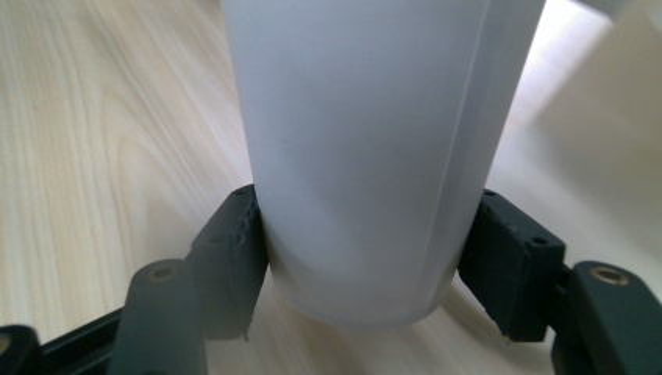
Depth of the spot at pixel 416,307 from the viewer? 8.2cm
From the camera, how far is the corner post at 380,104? No corner post in view, so I can't say.
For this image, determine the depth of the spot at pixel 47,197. 13.2cm
